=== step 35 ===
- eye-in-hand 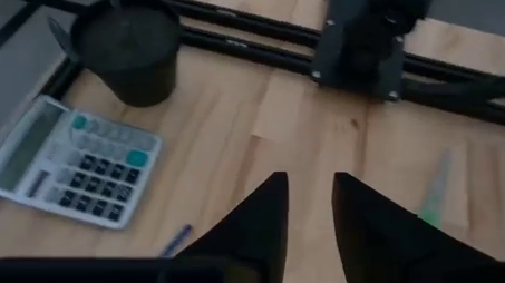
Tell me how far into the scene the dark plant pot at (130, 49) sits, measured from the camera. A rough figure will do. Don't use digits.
forty centimetres
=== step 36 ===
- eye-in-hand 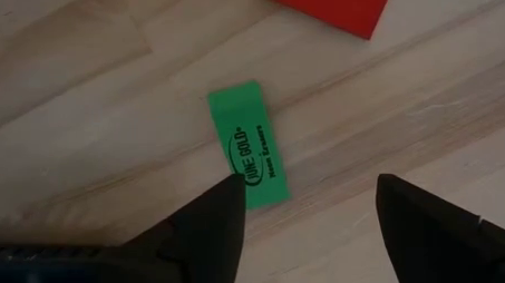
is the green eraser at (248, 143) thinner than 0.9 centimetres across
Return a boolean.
false
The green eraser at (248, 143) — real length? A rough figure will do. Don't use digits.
five centimetres
